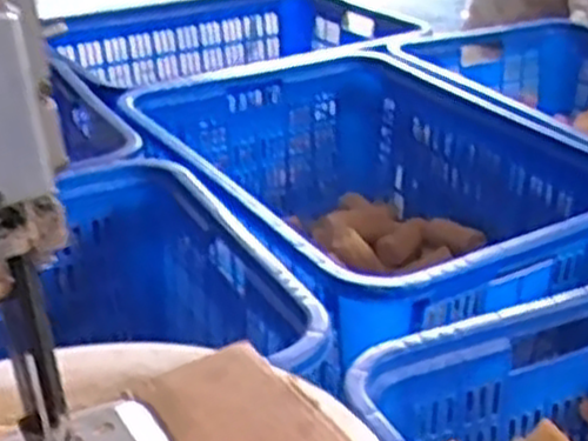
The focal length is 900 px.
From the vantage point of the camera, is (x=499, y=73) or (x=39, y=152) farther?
(x=499, y=73)

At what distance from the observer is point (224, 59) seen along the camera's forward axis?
2.497 meters

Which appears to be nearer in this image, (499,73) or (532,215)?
(532,215)

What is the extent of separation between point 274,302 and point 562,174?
69.7 cm

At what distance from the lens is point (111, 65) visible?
232.8 centimetres

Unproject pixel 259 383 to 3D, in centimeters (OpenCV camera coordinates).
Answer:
(-2.7, 12.9, 70.3)

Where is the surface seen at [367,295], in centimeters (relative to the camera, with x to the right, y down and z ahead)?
(8.9, 9.1, 108.1)

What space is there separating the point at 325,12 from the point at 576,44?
0.668m

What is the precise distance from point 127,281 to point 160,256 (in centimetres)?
7.1

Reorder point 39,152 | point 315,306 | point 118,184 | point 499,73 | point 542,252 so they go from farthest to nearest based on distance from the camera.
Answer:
point 499,73, point 118,184, point 542,252, point 315,306, point 39,152

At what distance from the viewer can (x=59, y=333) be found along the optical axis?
57.37 inches

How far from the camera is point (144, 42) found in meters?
2.358

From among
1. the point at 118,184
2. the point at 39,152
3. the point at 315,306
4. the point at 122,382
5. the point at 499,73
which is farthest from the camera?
the point at 499,73

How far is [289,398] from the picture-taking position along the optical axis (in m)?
0.687

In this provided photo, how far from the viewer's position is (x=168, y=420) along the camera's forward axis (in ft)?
2.219

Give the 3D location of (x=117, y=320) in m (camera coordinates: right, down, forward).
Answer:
(-0.282, 0.161, 1.451)

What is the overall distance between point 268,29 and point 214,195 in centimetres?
130.2

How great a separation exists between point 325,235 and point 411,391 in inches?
29.19

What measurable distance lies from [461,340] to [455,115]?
0.819 meters

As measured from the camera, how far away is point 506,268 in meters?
1.190

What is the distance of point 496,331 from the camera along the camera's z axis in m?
0.990

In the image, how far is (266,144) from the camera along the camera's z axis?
188.8 cm

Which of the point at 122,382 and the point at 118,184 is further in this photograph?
the point at 118,184
